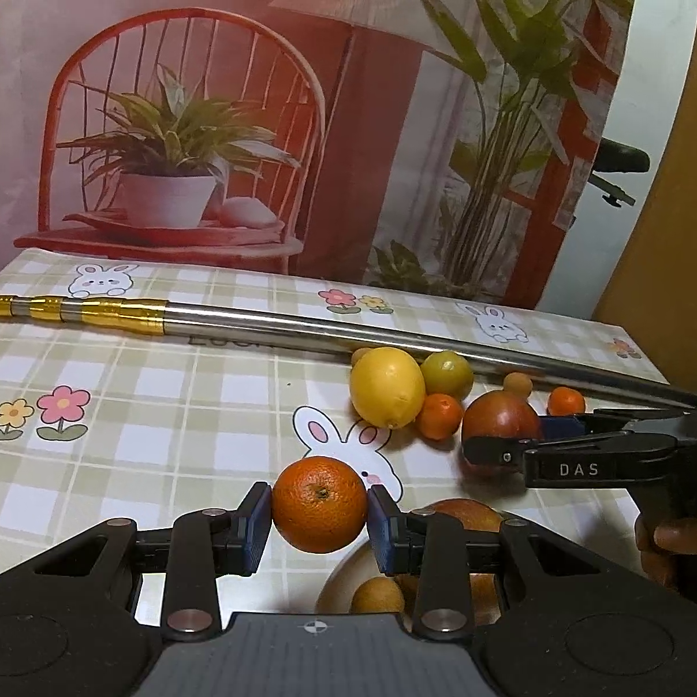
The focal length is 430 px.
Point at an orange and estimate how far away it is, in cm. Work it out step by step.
Position in the image: (320, 504)
Edge pixels: (319, 456), (319, 554)
Size in the image = 554 - 456 = 98 px
Physical size: about 3.4 cm
Depth = focal length * physical size / size in the image = 430 * 3.4 / 98 = 14.9 cm
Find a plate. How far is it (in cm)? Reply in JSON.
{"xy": [334, 589], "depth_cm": 20.1}
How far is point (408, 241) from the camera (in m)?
0.70
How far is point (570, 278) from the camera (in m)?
1.02
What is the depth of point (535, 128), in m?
0.57
